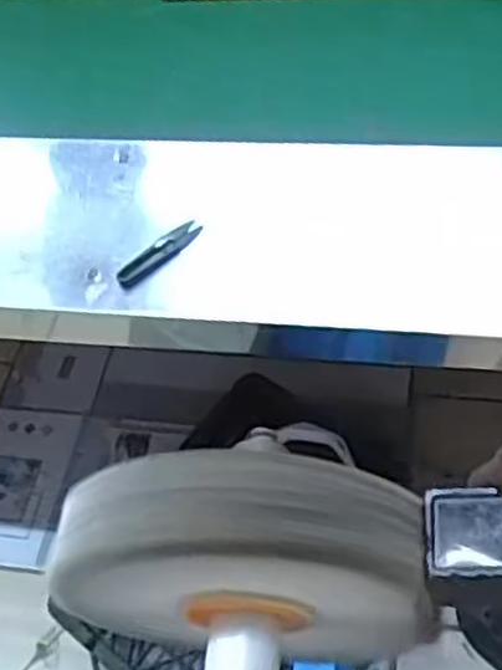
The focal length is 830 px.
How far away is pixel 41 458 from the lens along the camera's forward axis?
1525mm

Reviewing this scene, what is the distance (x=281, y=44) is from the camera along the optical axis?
3.406ft

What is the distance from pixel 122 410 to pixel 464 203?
0.96 m

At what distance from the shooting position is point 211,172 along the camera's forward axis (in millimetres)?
841

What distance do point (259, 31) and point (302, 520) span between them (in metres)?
0.76

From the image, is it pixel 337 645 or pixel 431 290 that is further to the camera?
pixel 431 290

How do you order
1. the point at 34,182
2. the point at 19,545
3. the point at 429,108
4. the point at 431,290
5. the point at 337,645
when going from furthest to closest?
the point at 19,545 → the point at 429,108 → the point at 34,182 → the point at 431,290 → the point at 337,645

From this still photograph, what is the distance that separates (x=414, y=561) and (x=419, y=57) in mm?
710

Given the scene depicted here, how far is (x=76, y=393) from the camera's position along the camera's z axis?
1579 millimetres

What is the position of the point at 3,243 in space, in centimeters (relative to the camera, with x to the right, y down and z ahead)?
(-24.8, -9.3, 84.0)

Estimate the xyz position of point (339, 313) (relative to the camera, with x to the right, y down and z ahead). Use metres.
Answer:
(0.079, -0.019, 0.731)

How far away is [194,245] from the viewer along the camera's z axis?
806 millimetres

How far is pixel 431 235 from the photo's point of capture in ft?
2.53

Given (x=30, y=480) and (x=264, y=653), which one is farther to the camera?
(x=30, y=480)

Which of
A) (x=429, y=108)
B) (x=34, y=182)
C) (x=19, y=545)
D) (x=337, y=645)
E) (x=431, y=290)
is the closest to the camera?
(x=337, y=645)

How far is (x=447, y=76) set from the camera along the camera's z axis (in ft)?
3.25

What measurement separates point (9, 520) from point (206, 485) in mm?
1105

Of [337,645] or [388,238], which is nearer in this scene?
[337,645]

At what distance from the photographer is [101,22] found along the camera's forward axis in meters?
1.08

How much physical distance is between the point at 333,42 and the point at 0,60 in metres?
0.45

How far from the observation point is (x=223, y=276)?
77.9 centimetres

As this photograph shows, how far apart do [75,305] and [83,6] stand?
50.9cm

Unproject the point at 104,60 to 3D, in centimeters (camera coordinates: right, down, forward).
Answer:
(-19.4, -36.7, 109.8)
